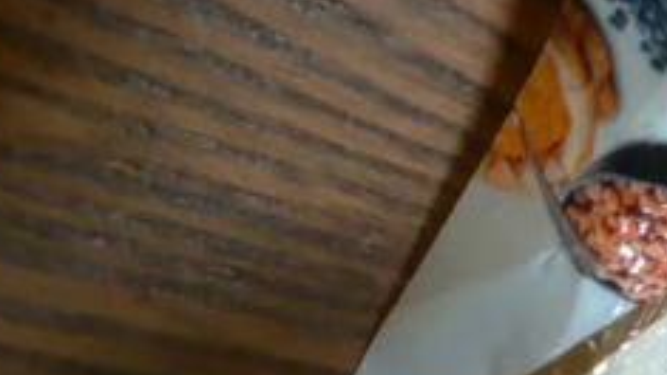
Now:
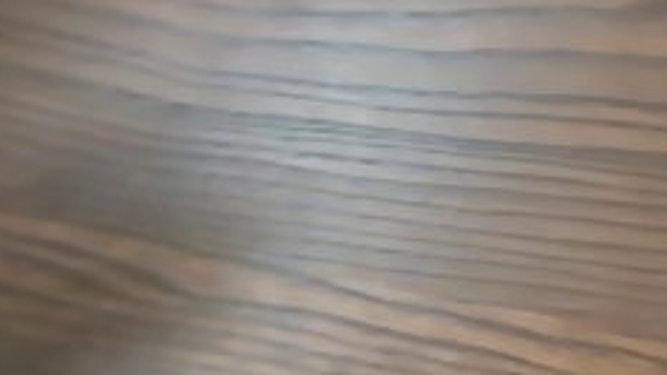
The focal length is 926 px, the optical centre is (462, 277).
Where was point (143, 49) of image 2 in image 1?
out of view
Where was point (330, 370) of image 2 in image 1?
out of view
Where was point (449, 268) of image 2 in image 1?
out of view
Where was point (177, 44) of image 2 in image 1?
out of view
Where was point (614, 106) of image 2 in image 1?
out of view
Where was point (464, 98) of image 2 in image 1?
out of view
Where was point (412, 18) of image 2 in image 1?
out of view
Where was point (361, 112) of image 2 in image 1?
out of view
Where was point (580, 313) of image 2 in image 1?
out of view
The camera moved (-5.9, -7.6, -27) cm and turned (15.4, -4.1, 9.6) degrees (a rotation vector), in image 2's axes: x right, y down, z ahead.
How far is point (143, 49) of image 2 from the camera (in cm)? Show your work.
Match in image 1: out of view, so can't triangulate
Depth by eye ≈ 25.9 cm
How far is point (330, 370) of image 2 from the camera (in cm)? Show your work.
Match in image 1: out of view, so can't triangulate
Depth by eye ≈ 29.5 cm
